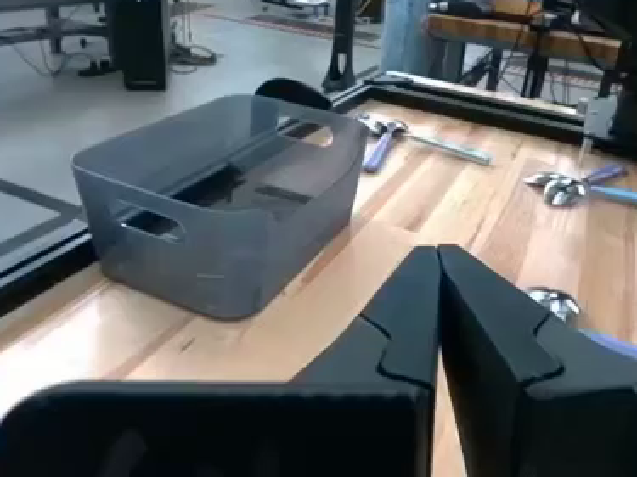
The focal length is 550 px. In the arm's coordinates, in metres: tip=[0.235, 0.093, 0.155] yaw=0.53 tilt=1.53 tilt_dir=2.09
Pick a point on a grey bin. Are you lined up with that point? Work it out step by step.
Grey bin: pixel (219, 189)
Where the gripper would land, going straight down: below the picture
Gap right in the picture ≈ -0.147 m
Gap up in the picture ≈ 0.353 m
Picture right, in the arm's axes = (cos(yaw), sin(yaw)) = (cos(0.53), sin(0.53)) = (0.863, 0.506)
Picture up, in the arm's axes = (-sin(yaw), cos(yaw)) = (-0.506, 0.863)
Move = gap right * picture right + gap up * picture up = -0.147 * (0.863, 0.506) + 0.353 * (-0.506, 0.863) = (-0.305, 0.230) m
New position = tip + move = (0.235, 0.093) + (-0.305, 0.230) = (-0.070, 0.323) m
Length of the move = sqrt((-0.305)^2 + 0.230^2) = 0.382 m
Lined up (within 0.02 m)? 0.382 >= 0.02, so no
